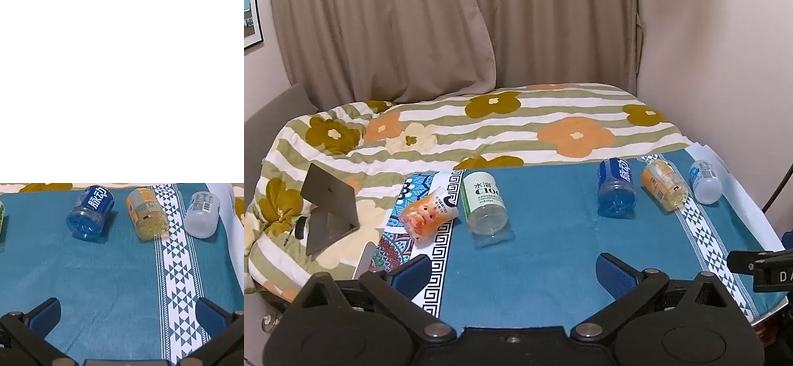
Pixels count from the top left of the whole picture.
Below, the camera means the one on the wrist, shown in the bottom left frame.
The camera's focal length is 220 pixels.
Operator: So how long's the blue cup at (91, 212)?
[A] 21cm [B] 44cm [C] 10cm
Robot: [C]
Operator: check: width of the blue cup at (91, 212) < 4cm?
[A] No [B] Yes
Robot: [A]
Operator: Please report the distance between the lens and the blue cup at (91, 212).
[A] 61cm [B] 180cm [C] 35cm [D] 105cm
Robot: [C]
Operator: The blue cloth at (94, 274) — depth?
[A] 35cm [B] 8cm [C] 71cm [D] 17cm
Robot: [A]
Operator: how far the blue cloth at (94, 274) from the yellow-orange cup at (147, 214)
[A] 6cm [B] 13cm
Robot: [B]
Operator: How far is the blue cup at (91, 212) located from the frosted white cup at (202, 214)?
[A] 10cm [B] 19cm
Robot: [B]
